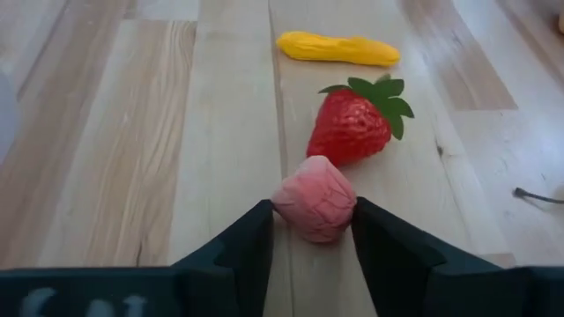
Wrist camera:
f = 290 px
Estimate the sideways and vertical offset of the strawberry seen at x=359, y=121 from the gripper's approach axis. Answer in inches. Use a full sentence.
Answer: The alignment correction needed for the strawberry seen at x=359, y=121 in gripper coordinates is 0.7in right and 1.3in up.
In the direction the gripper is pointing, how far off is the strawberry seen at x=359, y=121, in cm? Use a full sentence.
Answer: Counting only the direction the gripper points, the strawberry seen at x=359, y=121 is ahead of the jaw tips by 0.9cm.
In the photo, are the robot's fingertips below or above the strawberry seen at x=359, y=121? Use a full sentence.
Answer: In the photo, the robot's fingertips are below the strawberry seen at x=359, y=121.
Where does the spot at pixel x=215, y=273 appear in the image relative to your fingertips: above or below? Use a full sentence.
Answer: In the image, the spot at pixel x=215, y=273 is below the fingertips.
